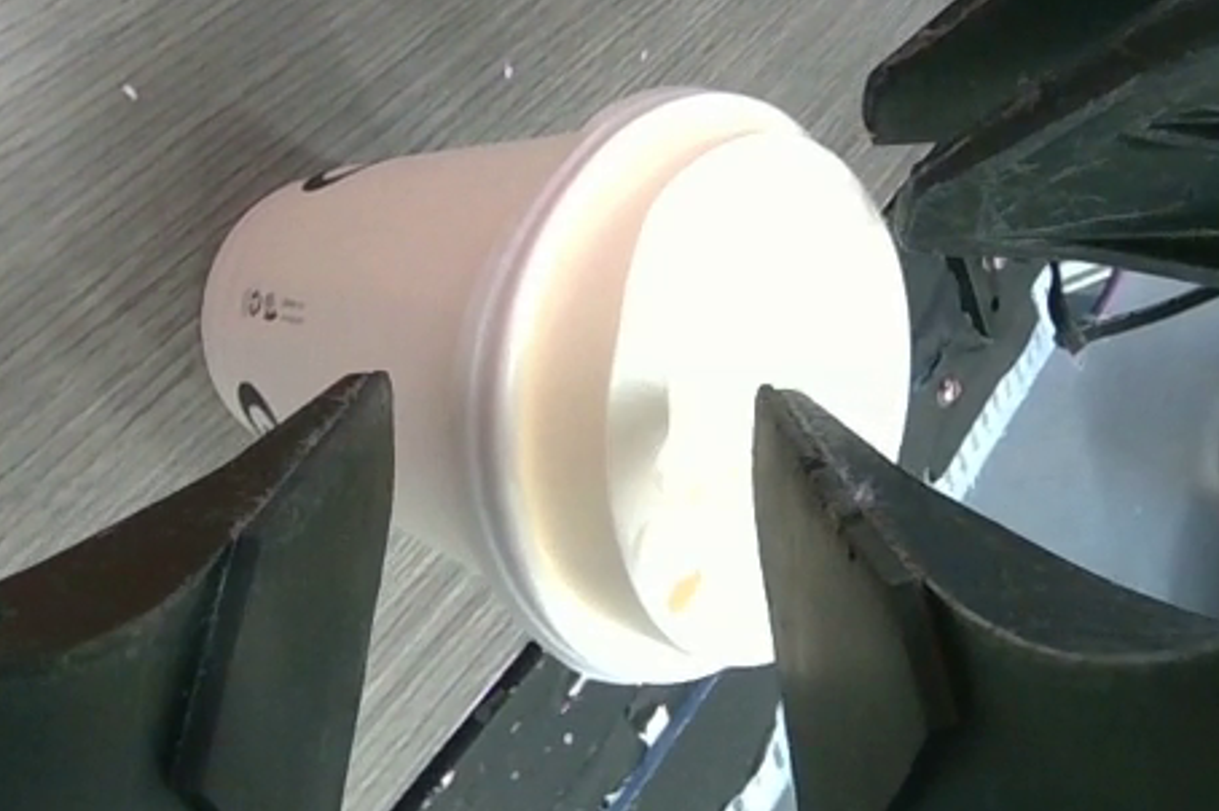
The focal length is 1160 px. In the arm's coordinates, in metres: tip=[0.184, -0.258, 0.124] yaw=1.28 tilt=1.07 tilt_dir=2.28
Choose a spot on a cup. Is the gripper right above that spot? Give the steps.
Cup: pixel (632, 267)
Spot straight below the gripper: (568, 398)
Error right in the picture ≈ 0.004 m
Error up in the picture ≈ 0.017 m
Picture right, in the arm's axes = (cos(yaw), sin(yaw)) = (cos(1.28), sin(1.28)) = (0.287, 0.958)
Picture up, in the arm's axes = (-sin(yaw), cos(yaw)) = (-0.958, 0.287)
Move = error right · picture right + error up · picture up = 0.004 · (0.287, 0.958) + 0.017 · (-0.958, 0.287) = (-0.015, 0.009) m
New position = tip + move = (0.184, -0.258) + (-0.015, 0.009) = (0.169, -0.249) m
Distance to move = √((-0.015)² + 0.009²) = 0.017 m
Lined up (within 0.02 m)? 0.017 < 0.02, so yes
